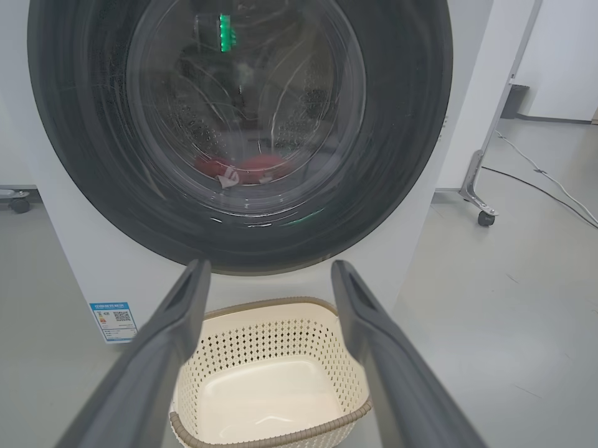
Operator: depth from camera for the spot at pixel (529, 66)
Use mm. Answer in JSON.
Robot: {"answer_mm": 2572}
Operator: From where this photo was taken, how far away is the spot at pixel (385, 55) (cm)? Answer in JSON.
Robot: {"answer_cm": 34.0}
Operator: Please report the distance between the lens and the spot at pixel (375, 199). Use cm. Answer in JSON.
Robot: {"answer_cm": 41.5}
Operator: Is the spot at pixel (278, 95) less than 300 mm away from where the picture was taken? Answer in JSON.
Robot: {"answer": false}
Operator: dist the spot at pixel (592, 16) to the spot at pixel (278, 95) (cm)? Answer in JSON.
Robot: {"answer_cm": 334.0}
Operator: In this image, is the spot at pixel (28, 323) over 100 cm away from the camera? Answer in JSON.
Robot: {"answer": false}
